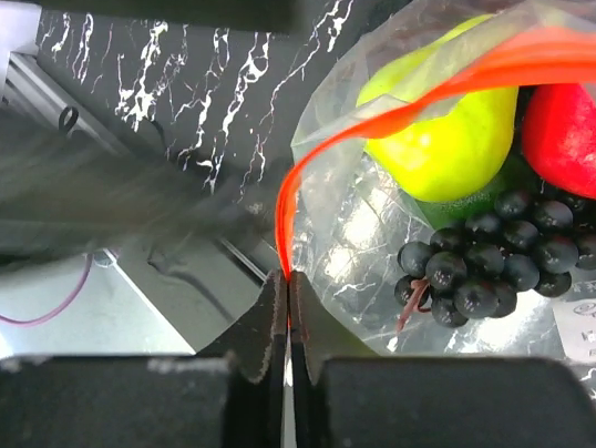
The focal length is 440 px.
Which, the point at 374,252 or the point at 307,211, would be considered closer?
the point at 374,252

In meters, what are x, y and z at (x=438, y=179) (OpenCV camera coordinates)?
(0.065, -0.021, 0.201)

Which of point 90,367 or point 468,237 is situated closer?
point 90,367

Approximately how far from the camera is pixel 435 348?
12.91 inches

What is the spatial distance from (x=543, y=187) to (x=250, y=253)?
264mm

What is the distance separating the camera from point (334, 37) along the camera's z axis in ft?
1.136

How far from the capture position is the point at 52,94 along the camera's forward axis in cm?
58.5

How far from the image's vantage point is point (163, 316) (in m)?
0.498

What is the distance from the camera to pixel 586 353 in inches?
10.77

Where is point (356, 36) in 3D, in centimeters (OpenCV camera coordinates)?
(4.5, -14.6, 33.6)

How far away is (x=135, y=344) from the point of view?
53.6cm

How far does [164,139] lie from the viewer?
1.546ft

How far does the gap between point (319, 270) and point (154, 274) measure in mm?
219

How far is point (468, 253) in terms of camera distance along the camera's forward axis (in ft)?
0.739

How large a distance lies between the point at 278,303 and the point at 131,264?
455mm

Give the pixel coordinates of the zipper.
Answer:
[387,122]

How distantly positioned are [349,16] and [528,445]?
1.168 feet
